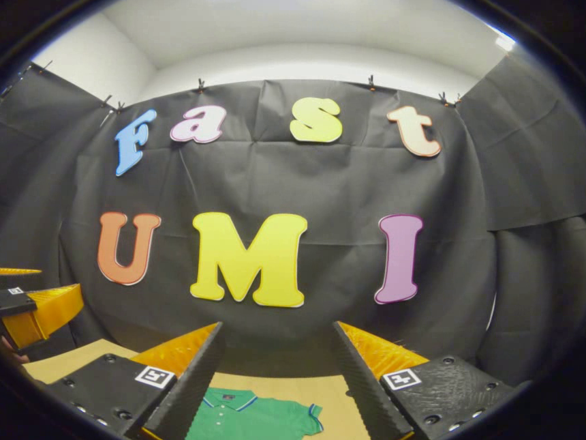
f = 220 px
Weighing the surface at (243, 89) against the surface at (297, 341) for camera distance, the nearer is the surface at (297, 341).
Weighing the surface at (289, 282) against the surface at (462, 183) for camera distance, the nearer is the surface at (289, 282).
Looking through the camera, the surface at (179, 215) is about 66.7 centimetres away.
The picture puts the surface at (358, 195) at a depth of 71.1 centimetres.
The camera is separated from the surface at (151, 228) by 64.4 centimetres.
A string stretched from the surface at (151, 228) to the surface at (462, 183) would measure 123.3 centimetres.
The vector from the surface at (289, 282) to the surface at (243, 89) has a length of 101.4 centimetres.
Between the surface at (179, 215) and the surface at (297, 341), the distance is 60.3 centimetres.
